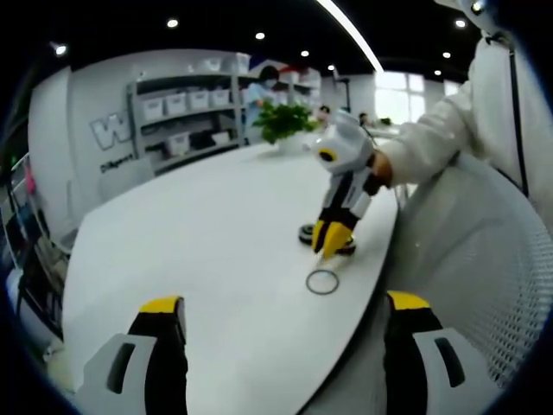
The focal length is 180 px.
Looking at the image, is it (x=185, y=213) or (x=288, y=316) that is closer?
(x=288, y=316)

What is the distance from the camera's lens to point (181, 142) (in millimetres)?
2034

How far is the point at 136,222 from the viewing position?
1.432 ft

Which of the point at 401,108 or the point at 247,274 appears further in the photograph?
the point at 401,108

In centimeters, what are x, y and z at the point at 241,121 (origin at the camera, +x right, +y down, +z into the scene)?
(-57.0, -131.0, 239.9)

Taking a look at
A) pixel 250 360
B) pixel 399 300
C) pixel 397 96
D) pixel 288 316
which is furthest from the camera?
pixel 397 96

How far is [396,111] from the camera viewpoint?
11.850 feet

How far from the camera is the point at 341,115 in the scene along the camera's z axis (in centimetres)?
20.9

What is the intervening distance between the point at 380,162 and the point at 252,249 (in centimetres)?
24.9

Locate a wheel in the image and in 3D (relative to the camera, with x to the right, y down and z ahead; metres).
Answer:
(307, 234), at (0.044, 0.038, 0.303)

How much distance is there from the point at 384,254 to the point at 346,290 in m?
0.10

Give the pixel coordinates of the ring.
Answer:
(321, 282)

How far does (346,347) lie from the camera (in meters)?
0.15

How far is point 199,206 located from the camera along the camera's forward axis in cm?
48.5

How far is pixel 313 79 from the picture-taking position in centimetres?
358.6

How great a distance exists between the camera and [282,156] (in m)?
0.96

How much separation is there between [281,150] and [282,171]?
1.202ft

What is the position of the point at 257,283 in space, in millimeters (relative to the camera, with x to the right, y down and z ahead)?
(-32, 99, 241)

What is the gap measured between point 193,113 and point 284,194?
2.12 metres
